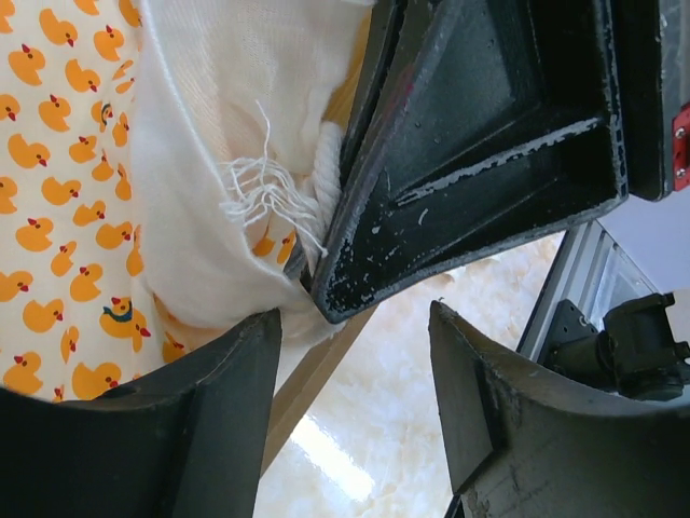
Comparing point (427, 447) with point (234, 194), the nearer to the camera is point (234, 194).
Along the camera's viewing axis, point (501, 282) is 0.506 m out.
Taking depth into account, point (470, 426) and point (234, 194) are 0.080 m apart.
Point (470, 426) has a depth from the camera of 0.093 m.
